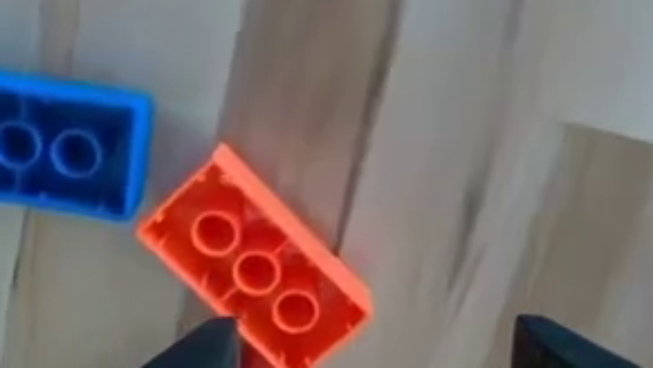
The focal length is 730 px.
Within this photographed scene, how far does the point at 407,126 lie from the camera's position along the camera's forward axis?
8.61 inches

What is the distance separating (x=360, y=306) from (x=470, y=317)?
1.85 inches

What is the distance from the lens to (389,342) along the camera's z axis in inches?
9.29

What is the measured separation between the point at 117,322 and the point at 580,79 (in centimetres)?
16.0

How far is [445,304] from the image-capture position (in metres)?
0.23

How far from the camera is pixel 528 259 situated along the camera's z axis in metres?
0.23

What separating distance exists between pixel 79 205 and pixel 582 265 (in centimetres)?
15.4

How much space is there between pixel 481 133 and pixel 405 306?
0.06 meters

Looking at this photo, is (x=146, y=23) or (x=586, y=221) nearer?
(x=146, y=23)

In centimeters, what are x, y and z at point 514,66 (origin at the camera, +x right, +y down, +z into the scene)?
(5.5, -3.4, 21.6)

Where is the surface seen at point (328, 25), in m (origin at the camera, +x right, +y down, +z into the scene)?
(0.001, -0.045, 0.210)

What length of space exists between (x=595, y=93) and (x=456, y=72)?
0.139 ft

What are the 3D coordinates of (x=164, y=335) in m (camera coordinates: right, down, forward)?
(-0.052, 0.049, 0.231)

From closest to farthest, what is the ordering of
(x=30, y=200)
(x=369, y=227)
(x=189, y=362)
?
1. (x=189, y=362)
2. (x=30, y=200)
3. (x=369, y=227)

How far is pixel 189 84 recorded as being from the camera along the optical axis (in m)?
0.21

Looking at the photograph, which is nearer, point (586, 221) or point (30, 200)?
point (30, 200)

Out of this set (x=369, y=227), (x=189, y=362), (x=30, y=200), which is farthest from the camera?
(x=369, y=227)

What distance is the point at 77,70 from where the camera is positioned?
21.0cm

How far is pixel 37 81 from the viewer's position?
0.20 meters

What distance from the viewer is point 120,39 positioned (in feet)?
0.68

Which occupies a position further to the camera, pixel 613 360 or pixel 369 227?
pixel 369 227

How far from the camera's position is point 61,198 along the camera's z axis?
0.20 m

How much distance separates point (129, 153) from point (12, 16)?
55mm
